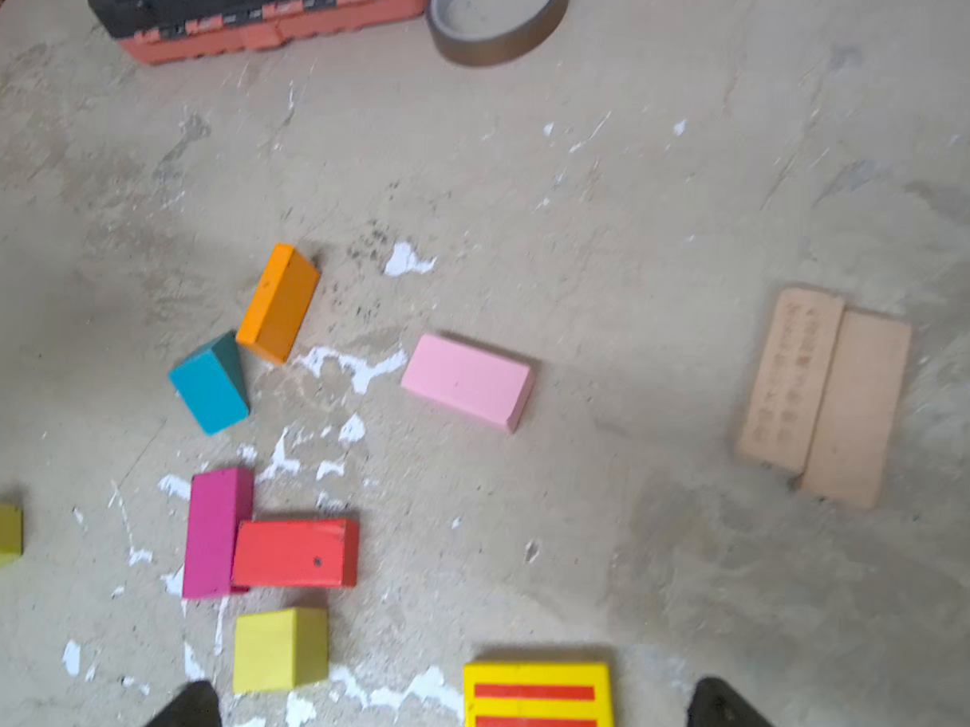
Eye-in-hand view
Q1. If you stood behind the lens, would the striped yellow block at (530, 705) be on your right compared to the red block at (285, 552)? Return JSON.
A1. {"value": "yes"}

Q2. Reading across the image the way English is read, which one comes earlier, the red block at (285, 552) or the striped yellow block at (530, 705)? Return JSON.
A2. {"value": "the red block"}

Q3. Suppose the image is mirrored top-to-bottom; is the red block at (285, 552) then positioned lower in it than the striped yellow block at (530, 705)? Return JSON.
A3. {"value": "yes"}

